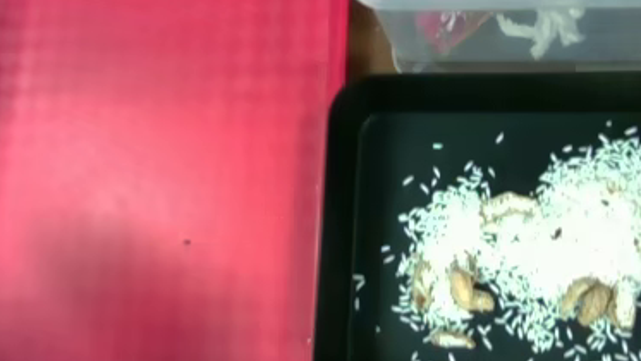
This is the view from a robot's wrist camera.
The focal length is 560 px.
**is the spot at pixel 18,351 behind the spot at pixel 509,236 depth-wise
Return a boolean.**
True

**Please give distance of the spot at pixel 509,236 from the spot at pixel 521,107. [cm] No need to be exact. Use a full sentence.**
A straight line from the spot at pixel 509,236 to the spot at pixel 521,107 would be 7 centimetres long.

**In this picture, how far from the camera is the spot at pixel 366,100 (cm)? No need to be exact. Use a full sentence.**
The camera is separated from the spot at pixel 366,100 by 33 centimetres.

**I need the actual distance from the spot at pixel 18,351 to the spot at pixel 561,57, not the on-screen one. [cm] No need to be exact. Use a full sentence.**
The actual distance between the spot at pixel 18,351 and the spot at pixel 561,57 is close to 39 centimetres.

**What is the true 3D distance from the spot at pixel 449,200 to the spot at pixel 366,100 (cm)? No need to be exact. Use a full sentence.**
As the crow flies, the spot at pixel 449,200 to the spot at pixel 366,100 is 8 centimetres.

